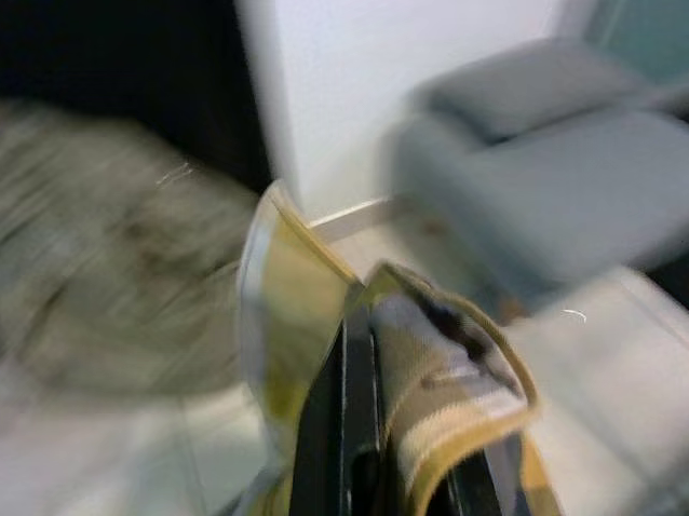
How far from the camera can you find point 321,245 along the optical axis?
5.86 inches

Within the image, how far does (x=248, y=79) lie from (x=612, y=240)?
0.760 metres

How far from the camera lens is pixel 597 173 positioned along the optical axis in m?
0.889

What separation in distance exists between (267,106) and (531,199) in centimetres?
55.5

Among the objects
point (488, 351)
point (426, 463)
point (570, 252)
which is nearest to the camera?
point (426, 463)

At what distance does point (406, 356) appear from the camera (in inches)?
3.26

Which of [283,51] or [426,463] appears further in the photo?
[283,51]

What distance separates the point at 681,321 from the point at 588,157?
530 mm

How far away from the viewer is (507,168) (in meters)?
0.886

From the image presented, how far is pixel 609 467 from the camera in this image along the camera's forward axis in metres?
0.873

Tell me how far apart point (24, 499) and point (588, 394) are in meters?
1.183

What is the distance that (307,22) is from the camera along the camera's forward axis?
0.814m

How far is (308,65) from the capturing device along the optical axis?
0.867 meters

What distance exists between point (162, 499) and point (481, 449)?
3.206 ft

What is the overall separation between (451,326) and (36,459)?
1.112 meters

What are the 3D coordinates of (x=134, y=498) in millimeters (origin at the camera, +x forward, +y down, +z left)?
(853, 470, 411)

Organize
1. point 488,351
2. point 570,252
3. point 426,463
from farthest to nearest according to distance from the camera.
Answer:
1. point 570,252
2. point 488,351
3. point 426,463

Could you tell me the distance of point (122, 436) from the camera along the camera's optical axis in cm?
92.3

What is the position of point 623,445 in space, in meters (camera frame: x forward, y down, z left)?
(0.900, 0.388, -0.578)

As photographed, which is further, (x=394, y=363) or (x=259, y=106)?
(x=259, y=106)

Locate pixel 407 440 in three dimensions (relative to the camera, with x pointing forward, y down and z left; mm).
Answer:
(68, 28, -10)

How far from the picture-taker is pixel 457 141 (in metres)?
0.933

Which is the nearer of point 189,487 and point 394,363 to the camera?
point 394,363
